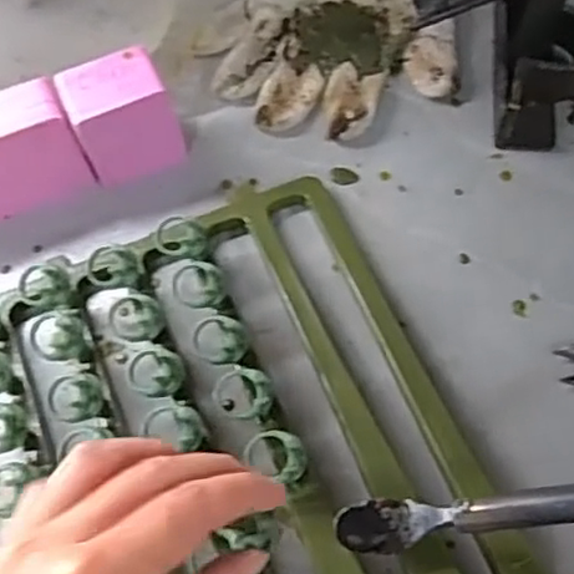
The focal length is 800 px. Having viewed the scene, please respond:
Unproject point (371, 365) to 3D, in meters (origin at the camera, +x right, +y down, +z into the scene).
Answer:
(0.046, 0.042, 0.430)

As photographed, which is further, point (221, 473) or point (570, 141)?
point (570, 141)

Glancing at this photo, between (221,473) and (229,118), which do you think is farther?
(229,118)

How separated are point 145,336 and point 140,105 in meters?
0.129

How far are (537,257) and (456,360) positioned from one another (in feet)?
0.270

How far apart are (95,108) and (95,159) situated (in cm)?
4.0

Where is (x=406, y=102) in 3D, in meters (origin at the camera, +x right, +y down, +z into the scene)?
(0.078, -0.119, 0.510)

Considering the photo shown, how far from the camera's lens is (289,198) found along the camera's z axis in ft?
1.544

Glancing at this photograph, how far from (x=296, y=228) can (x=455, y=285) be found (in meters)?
0.099

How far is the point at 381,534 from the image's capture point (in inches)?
13.86

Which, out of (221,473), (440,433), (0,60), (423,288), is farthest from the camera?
(0,60)

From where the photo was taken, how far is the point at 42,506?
10.60 inches

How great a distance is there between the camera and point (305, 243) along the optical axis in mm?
470

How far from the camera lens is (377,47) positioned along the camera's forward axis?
517 mm

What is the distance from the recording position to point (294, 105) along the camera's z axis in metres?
0.504

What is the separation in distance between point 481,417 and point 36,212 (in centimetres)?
29.1

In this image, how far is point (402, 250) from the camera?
18.26 inches

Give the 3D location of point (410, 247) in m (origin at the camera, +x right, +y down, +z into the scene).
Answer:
(0.073, -0.023, 0.465)

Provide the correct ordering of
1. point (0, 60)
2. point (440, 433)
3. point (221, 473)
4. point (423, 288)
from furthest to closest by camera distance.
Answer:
1. point (0, 60)
2. point (423, 288)
3. point (440, 433)
4. point (221, 473)

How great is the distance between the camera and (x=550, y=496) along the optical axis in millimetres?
307

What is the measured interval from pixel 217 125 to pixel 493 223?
0.604ft

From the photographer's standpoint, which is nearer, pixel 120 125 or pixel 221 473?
pixel 221 473

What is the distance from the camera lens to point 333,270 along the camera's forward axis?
1.501ft
